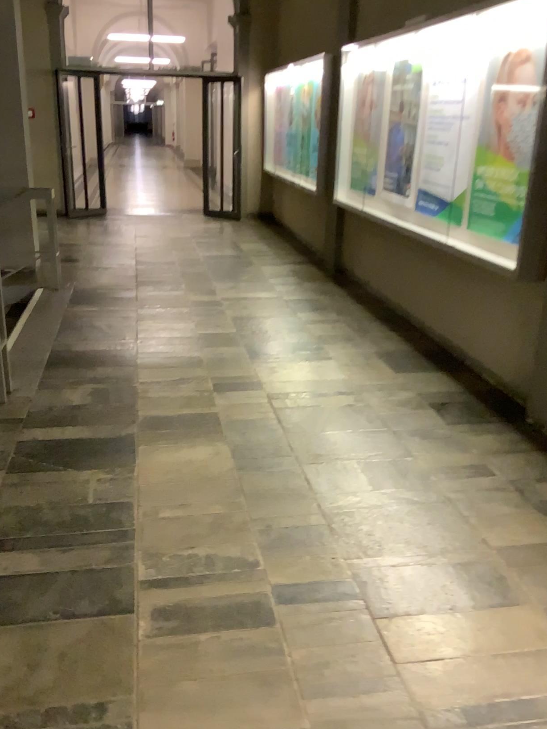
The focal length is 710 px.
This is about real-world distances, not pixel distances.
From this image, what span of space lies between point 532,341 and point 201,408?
73.6 inches

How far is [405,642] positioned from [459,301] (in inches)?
118

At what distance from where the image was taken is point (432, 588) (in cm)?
247

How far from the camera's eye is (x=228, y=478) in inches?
126

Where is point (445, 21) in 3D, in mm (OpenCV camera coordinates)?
(1132, -2260, 4689)

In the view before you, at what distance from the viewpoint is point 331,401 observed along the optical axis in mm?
4052

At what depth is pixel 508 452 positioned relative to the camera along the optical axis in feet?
11.7

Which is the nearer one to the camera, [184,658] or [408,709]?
[408,709]

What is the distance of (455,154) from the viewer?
475 cm

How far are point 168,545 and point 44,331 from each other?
8.83 ft

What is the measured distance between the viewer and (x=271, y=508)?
295 centimetres

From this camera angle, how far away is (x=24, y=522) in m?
2.77

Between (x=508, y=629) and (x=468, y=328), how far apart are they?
2.73 m

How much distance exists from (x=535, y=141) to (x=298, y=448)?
2035 mm

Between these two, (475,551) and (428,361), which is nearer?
(475,551)

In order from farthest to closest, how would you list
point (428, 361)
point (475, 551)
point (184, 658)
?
1. point (428, 361)
2. point (475, 551)
3. point (184, 658)

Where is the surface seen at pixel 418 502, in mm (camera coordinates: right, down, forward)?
(624, 593, 3038)

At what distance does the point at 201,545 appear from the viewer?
105 inches

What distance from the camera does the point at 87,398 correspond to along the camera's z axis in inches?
157

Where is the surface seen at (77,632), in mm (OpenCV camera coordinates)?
(-613, 840, 2198)

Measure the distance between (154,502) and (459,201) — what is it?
291cm

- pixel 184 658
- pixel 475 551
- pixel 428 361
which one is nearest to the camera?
pixel 184 658

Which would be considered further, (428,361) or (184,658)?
(428,361)
